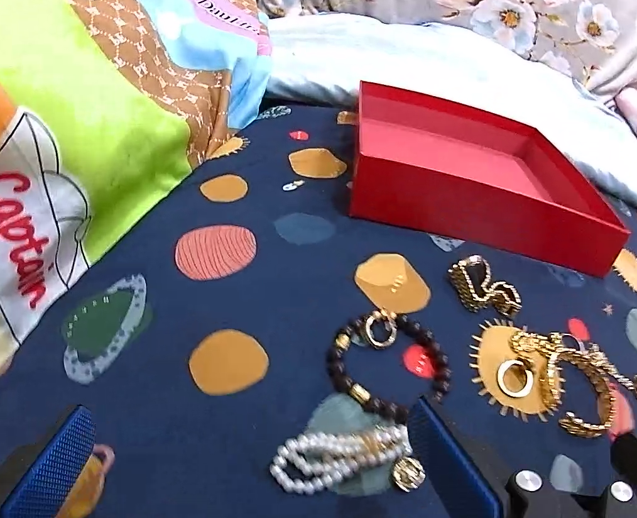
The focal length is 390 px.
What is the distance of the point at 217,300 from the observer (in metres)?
0.196

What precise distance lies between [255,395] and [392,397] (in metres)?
0.063

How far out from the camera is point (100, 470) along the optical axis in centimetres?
11.4

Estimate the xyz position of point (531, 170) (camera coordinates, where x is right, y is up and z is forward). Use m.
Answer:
(0.273, 0.113, 0.427)

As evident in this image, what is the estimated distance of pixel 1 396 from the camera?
125mm

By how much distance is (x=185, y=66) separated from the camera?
1.277ft

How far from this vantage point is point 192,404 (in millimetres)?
148

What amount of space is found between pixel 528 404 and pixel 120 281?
0.234 metres

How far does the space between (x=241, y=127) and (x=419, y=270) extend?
0.926ft

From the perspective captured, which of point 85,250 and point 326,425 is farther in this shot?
point 85,250

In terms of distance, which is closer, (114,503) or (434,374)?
(114,503)

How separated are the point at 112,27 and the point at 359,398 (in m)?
0.347

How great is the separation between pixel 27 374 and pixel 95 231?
11.4cm

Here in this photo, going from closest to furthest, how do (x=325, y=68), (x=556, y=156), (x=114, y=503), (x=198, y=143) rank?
(x=114, y=503) → (x=198, y=143) → (x=556, y=156) → (x=325, y=68)

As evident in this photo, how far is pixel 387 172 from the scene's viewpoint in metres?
0.248

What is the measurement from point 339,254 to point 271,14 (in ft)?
3.730

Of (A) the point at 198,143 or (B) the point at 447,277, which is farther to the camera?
(A) the point at 198,143

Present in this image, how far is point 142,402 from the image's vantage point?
143 mm

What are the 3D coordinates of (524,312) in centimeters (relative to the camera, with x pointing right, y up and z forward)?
(13.8, -3.1, 22.7)

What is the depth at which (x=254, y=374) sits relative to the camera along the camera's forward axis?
0.165 meters

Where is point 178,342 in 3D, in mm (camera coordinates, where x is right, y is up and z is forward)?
(-66, -39, 171)

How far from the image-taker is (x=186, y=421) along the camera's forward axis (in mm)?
141

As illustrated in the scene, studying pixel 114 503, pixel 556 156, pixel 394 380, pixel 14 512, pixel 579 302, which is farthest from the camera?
pixel 556 156
